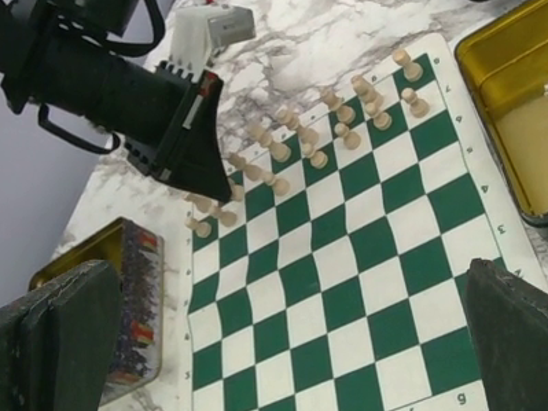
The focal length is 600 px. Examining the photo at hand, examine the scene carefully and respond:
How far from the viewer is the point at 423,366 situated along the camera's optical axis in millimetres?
403

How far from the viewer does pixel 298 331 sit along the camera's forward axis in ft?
1.597

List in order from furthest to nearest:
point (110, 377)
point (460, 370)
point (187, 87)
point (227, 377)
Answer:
1. point (110, 377)
2. point (227, 377)
3. point (187, 87)
4. point (460, 370)

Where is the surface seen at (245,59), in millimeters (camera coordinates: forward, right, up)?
(736, -35, 179)

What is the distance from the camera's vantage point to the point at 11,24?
396mm

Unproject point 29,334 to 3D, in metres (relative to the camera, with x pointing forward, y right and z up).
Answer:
(0.105, -0.042, -0.022)

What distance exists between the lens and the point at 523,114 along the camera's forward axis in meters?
0.435

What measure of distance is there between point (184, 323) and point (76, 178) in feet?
1.365

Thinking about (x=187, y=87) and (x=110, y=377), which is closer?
(x=187, y=87)

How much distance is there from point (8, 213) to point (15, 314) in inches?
31.53

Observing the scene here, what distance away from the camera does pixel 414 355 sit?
411 mm

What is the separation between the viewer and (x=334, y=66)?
0.615m

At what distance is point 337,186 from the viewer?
1.747ft

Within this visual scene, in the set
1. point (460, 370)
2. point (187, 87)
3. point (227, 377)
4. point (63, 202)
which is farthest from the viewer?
point (63, 202)

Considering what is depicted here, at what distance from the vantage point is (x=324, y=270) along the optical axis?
19.59 inches

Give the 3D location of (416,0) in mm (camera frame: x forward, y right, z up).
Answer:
(579, 142, 203)

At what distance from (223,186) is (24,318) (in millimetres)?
448

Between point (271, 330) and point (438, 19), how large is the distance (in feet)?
1.053

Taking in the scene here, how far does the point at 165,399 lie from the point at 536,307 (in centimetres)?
50.1

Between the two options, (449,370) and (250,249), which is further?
(250,249)

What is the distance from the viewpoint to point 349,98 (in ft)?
1.886

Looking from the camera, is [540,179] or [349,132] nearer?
[540,179]

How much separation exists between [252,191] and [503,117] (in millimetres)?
260
